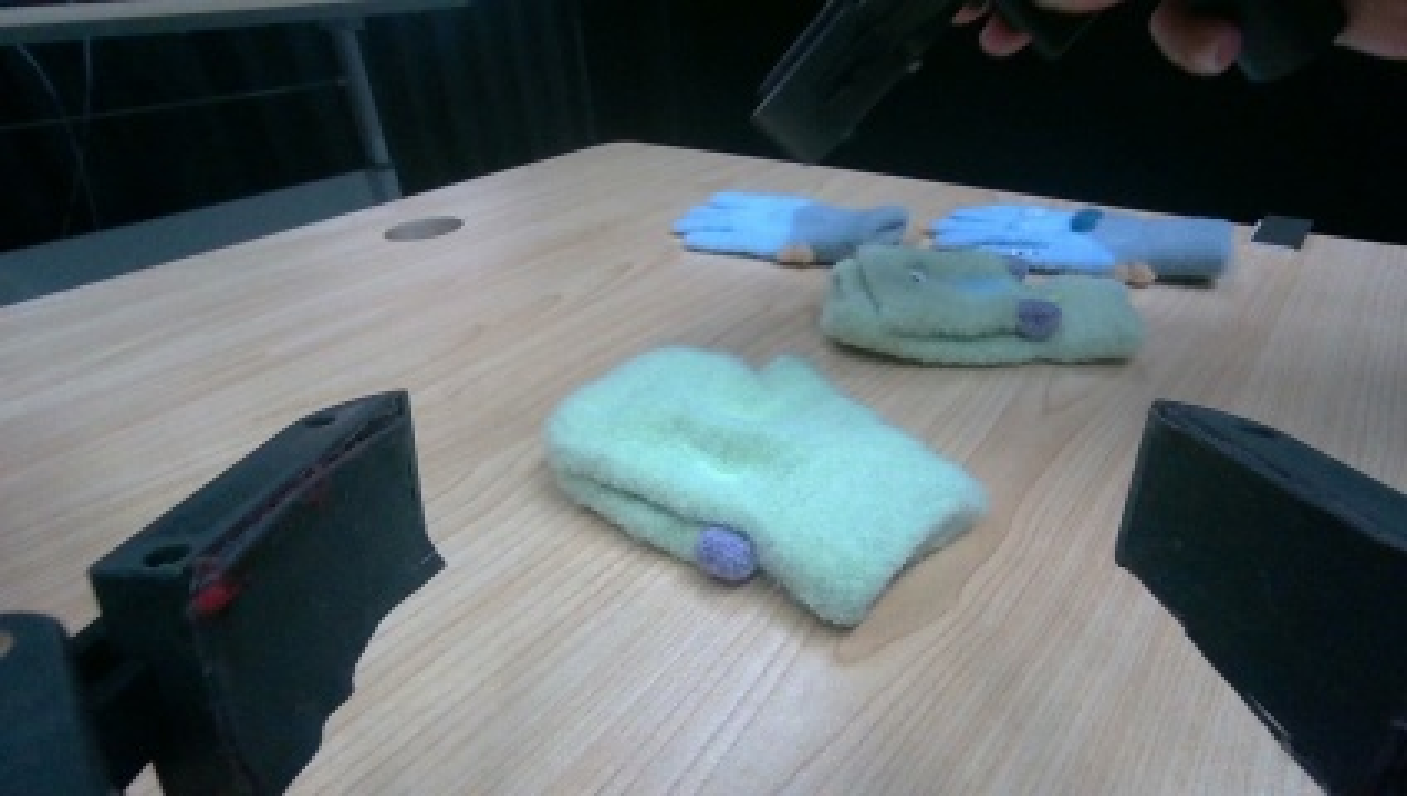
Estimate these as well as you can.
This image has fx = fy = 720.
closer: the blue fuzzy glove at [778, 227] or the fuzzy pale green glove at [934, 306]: the fuzzy pale green glove
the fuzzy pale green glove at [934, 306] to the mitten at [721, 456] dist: 109mm
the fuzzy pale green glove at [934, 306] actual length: 115mm
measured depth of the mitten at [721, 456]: 201mm
